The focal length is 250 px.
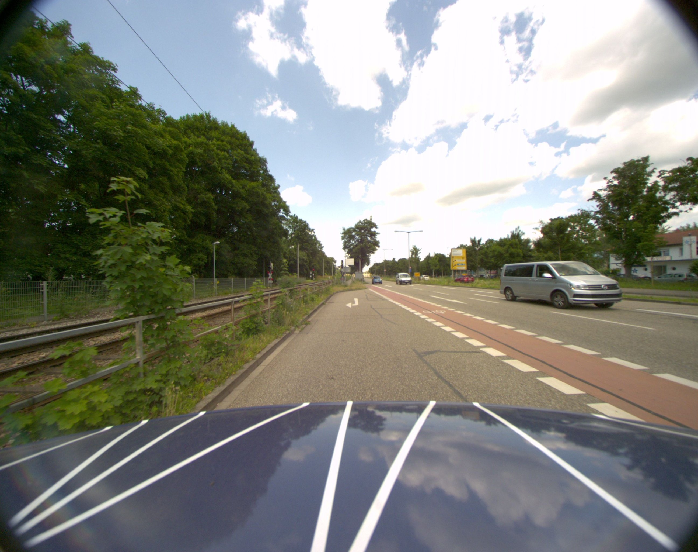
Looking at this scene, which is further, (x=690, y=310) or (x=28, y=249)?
(x=28, y=249)

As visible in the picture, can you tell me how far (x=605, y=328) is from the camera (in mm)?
6757

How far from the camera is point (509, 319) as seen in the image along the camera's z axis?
847 cm

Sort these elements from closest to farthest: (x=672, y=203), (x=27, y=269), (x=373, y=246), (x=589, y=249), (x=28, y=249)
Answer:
(x=27, y=269) → (x=28, y=249) → (x=672, y=203) → (x=373, y=246) → (x=589, y=249)

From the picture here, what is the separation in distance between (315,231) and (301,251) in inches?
400

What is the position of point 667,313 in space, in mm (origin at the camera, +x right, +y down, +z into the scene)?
(11297, 1245, 8729)

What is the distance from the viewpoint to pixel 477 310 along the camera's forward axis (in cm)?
1055

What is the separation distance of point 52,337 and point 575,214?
85.9 m

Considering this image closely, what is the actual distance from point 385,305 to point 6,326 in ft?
45.0

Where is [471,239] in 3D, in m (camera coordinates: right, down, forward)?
(24.85, -8.09, 50.21)

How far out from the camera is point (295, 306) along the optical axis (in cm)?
907

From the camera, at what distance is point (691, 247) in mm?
37493

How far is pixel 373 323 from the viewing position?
28.3 feet

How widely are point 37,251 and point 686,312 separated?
28.1m

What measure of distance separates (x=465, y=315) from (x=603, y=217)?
36309 mm

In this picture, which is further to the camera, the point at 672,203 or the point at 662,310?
the point at 672,203

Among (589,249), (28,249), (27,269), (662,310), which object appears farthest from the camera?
(589,249)

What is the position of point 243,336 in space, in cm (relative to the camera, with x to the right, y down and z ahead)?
(-235, 127, 538)

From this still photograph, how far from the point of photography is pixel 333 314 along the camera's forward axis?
34.8 ft

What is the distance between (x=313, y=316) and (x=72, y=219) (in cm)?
1418

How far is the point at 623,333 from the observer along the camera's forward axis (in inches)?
248

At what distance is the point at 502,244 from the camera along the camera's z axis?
4126 centimetres

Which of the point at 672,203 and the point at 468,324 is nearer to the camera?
the point at 468,324
